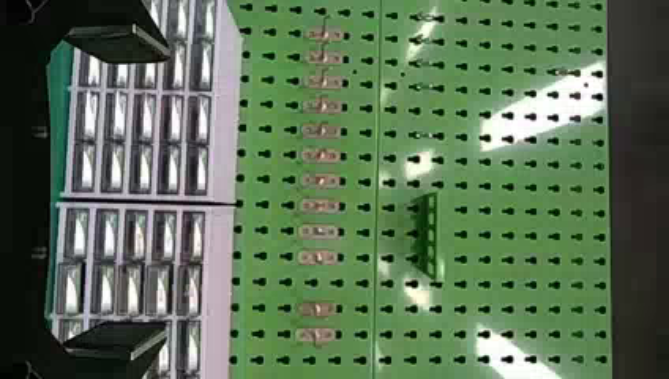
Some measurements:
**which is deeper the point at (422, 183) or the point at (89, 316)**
The point at (422, 183).

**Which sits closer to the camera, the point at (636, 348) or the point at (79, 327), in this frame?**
The point at (79, 327).

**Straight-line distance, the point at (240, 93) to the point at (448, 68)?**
16.8 in.

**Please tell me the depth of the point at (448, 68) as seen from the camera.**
27.5 in.

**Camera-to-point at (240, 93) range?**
26.5 in.

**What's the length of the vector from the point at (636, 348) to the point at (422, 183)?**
25.0 in.

